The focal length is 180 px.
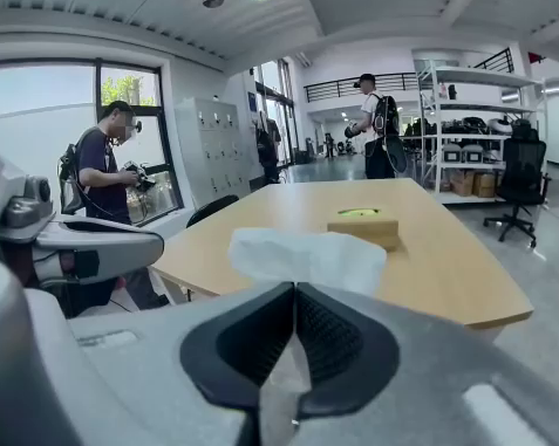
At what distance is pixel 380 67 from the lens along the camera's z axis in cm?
350.7

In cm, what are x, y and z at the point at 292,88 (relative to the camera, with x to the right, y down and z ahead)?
(32.2, -414.0, 447.7)

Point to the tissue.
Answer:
[307, 255]

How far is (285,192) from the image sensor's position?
1020mm

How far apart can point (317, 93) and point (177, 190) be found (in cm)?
497.0

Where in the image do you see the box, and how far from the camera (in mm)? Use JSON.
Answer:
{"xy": [362, 225], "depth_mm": 344}

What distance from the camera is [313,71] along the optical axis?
4291mm

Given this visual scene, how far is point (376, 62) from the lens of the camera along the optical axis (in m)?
3.472

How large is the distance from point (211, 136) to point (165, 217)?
4.238 feet

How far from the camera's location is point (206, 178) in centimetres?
208.9

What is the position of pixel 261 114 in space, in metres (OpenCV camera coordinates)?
(-0.365, -2.003, 2.890)

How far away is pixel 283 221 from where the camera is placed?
64.7 cm

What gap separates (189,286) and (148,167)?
2374 millimetres

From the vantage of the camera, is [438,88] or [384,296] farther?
[438,88]

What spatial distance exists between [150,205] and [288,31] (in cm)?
327.3

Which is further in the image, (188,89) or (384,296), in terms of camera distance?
(188,89)

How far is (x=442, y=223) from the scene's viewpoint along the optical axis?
40.4cm

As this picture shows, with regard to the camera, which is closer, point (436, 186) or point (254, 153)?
point (436, 186)

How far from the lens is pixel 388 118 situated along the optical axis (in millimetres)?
1373
